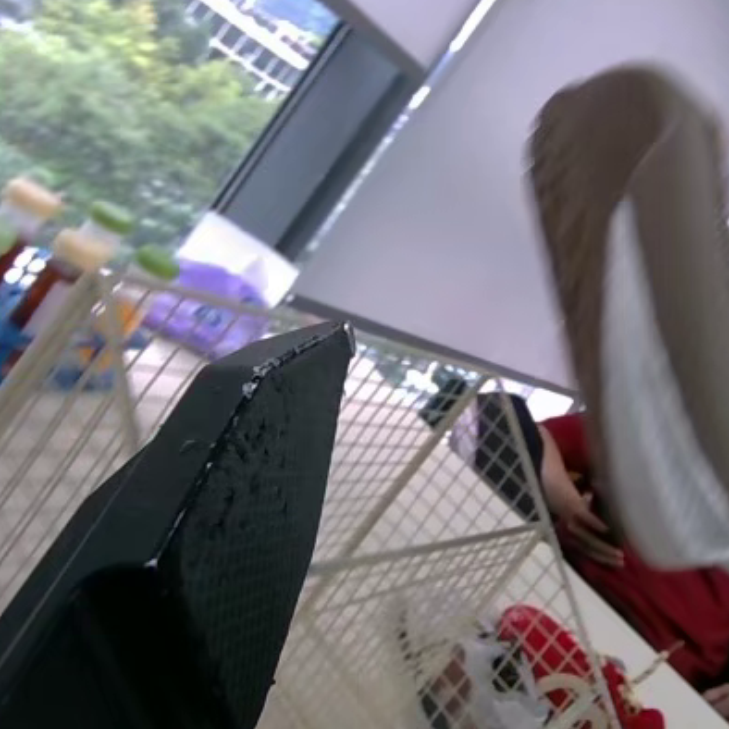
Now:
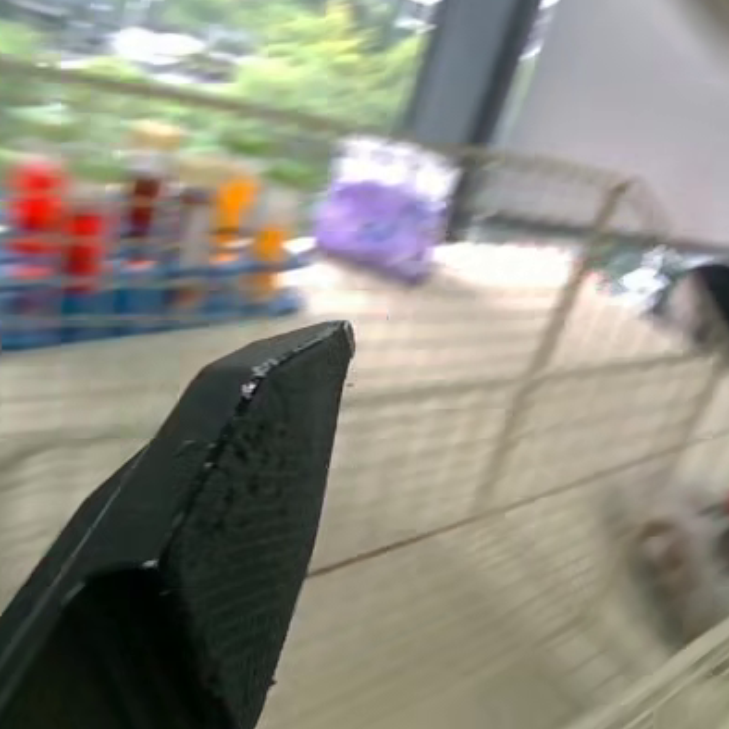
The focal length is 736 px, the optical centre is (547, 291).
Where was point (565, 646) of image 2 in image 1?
out of view
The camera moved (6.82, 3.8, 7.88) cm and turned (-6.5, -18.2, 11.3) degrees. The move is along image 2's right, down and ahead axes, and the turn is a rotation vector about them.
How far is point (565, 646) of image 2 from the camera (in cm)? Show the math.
Match in image 1: out of view, so can't triangulate
Estimated depth ≈ 35.1 cm
